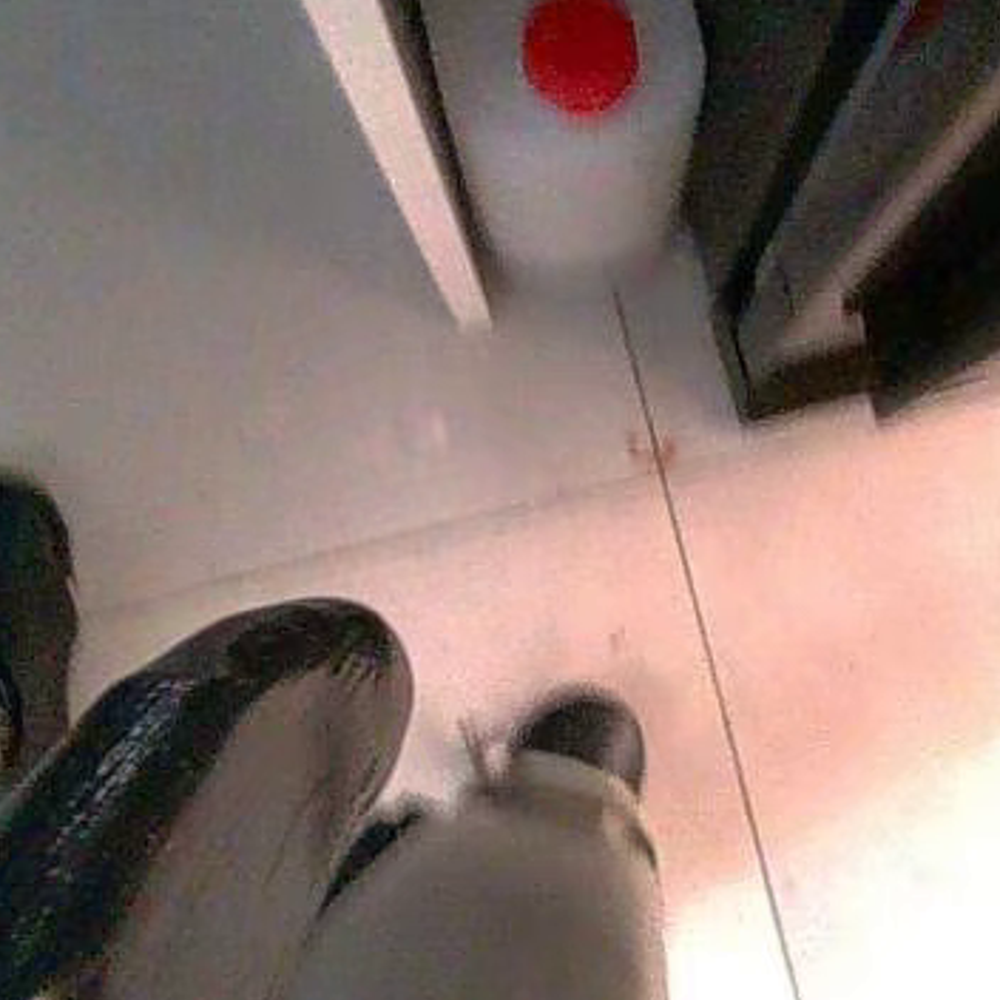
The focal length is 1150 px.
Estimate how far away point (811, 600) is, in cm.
62.6
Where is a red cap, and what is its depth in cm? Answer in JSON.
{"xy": [566, 75], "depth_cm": 40.9}
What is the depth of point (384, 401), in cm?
61.7
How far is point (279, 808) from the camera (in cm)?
8.0
